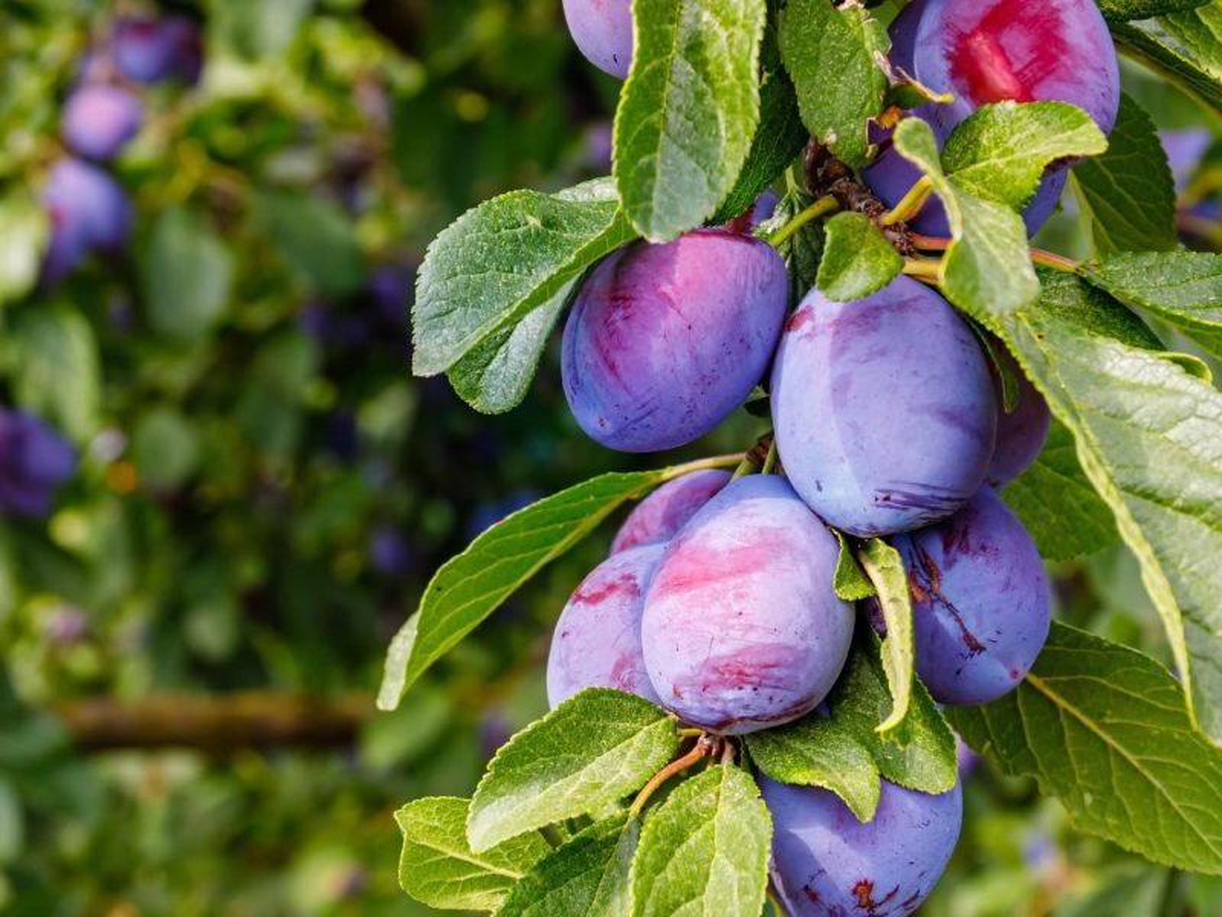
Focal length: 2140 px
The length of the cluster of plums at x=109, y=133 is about 0.13 meters.
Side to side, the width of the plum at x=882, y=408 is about 0.04 meters.
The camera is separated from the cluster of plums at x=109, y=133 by 0.98 meters.
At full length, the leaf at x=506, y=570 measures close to 0.08 meters.
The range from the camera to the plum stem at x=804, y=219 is 0.41 meters.
